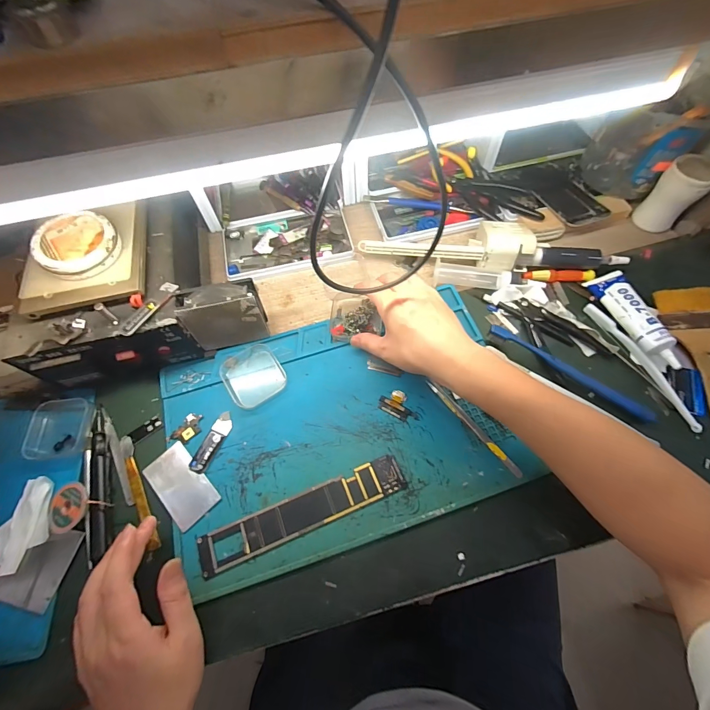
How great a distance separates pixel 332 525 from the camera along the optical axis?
0.334m

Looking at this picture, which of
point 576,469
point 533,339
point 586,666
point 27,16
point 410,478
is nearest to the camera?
point 27,16

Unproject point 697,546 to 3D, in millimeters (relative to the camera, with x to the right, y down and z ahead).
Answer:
(221, 124, 226)

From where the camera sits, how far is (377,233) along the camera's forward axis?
512mm

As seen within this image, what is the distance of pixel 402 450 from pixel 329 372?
12.1cm

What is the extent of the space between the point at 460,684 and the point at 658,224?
670mm

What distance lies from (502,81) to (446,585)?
1.298ft

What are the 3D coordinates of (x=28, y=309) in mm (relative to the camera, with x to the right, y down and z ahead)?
(-313, -43, 335)

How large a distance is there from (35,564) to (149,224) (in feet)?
1.164

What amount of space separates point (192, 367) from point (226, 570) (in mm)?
218

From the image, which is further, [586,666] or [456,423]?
[586,666]

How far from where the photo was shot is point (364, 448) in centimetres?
36.7

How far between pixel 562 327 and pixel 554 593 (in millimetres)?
415

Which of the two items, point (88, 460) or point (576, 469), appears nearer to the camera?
point (576, 469)

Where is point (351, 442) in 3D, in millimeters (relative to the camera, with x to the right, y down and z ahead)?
(-4, 93, 371)

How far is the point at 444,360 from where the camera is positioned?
1.017ft

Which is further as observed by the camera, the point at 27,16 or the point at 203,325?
the point at 203,325

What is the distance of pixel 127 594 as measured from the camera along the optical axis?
26.4 cm

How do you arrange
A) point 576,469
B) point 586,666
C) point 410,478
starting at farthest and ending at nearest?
1. point 586,666
2. point 410,478
3. point 576,469

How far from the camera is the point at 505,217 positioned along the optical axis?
1.634 feet

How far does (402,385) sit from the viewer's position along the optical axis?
396mm

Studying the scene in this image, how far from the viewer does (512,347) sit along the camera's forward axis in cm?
40.4

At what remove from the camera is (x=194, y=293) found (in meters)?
0.360
